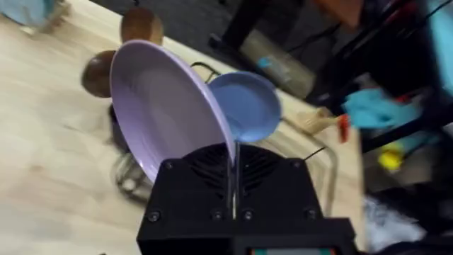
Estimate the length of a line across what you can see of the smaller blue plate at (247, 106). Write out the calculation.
Real size ≈ 16.2 cm
Edge pixels: (234, 72), (266, 137)
Size in the image = √((266 − 234)² + (137 − 72)²) = 72 px
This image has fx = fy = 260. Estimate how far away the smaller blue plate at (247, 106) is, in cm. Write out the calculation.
Distance from the camera = focal length × real size / size in the image = 260 × 16.2 / 72 = 58.5 cm
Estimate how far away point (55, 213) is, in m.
0.41
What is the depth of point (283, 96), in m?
0.76
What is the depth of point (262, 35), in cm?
216.4
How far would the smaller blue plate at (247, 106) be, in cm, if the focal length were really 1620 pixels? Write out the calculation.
Distance from the camera = focal length × real size / size in the image = 1620 × 16.2 / 72 = 364.5 cm
